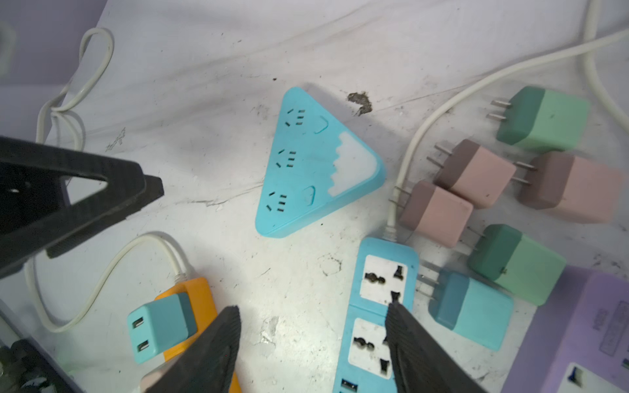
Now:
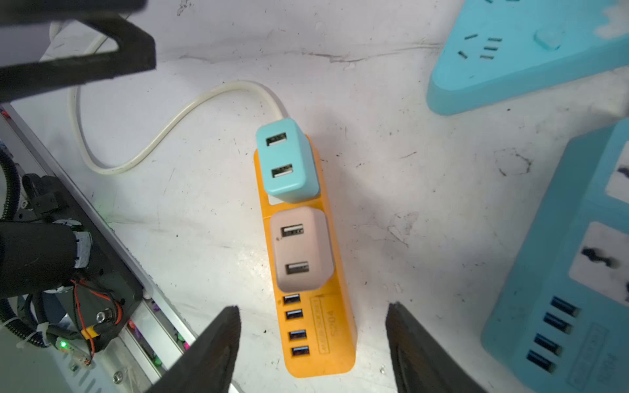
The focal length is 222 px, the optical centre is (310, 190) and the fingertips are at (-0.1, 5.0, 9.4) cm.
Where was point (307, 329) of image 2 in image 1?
out of view
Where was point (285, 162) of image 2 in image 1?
[144, 339]
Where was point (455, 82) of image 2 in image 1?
[266, 230]
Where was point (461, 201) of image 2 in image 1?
[303, 301]
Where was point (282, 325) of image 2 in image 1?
out of view
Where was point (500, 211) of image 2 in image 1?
[328, 304]
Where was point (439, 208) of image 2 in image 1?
[290, 310]
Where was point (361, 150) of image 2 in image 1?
[235, 273]
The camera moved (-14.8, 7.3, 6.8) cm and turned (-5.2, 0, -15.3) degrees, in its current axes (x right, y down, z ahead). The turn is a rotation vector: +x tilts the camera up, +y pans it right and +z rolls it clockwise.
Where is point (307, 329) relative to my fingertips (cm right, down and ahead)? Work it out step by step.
Match in image 1: out of view, so can't triangulate
Depth by eye ~ 15.0 cm
Right of the camera ~ -0.3 cm
Down from the camera ~ 8.9 cm
From the fingertips = (right, down, depth) - fingertips = (-0.3, 8.9, 15.0) - (-0.1, 5.0, 9.4) = (-0.2, 3.9, 5.6) cm
If I closed now, would that point be between the fingertips? no
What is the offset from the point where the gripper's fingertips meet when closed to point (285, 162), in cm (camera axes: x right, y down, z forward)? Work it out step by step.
Match in image 1: (144, 339)
Lens distortion: small
Corrected for the turn = (144, 339) rotated by (5.2, 0, 15.3) degrees = (122, 266)
Shift in x = 122 - 285 = -163 px
Pixels from centre = 122 - 310 = -188 px
Depth = (focal length * move right - pixels from centre * move ahead) / shift = (222 * (-14.8) - (-188) * 6.8) / (-163) = (-3285.6 - (-1278.4)) / (-163) = -2007.2 / (-163) = 12.3 cm
Right of the camera ~ -1.4 cm
Down from the camera ~ -1.4 cm
From the fingertips = (right, down, depth) - fingertips = (-1.4, -1.4, 12.3) - (-0.1, 5.0, 9.4) = (-1.3, -6.4, 2.9) cm
If I closed now, would that point be between the fingertips? no
